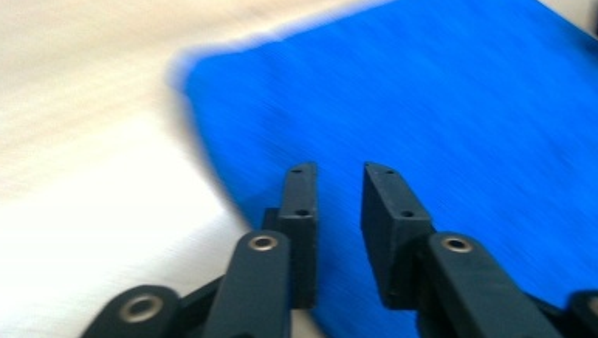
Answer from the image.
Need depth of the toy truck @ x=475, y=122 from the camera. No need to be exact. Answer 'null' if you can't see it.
null

Does pixel x=293, y=107 appear closer to the camera than pixel x=302, y=230 in this picture? True or false?
False

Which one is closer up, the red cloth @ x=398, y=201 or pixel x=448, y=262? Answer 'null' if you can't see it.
null

Point to the cloth, then give the depth in centimetres. Answer 'null' if you can't see it.
x=459, y=103, 18 cm

